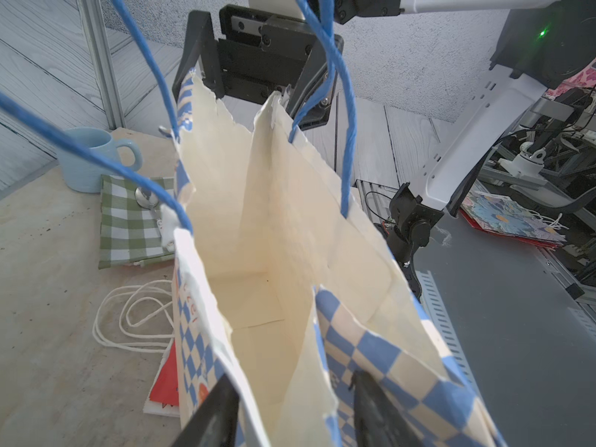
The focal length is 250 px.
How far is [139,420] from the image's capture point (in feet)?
0.81

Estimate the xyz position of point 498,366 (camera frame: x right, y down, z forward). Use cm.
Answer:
(33.3, 22.3, 41.5)

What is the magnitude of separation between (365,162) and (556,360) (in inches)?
22.62

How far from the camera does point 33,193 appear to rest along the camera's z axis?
0.42m

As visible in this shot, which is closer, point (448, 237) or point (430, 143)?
point (448, 237)

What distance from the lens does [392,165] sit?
0.78 meters

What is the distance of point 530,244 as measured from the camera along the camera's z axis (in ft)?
2.46

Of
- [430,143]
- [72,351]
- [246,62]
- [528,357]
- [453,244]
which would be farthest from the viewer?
[430,143]

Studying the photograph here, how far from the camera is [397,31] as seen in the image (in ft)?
1.95

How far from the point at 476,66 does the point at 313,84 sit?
65.7 centimetres

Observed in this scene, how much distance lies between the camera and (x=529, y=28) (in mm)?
318

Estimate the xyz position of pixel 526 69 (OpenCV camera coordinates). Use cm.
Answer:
(27.9, -17.7, 32.7)

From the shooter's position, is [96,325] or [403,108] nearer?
[96,325]

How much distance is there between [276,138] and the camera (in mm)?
189

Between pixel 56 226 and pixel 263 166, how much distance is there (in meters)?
0.41

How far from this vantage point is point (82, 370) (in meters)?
0.26

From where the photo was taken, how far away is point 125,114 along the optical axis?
0.69 metres

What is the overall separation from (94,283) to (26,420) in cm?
15.3

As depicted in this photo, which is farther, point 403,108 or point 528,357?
point 403,108

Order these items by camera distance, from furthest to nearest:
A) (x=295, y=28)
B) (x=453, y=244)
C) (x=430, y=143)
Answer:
(x=430, y=143) → (x=453, y=244) → (x=295, y=28)

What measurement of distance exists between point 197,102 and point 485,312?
0.60 meters

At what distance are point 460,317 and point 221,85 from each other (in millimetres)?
531

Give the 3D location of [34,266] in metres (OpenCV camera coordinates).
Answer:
(-0.371, 0.057, 0.332)
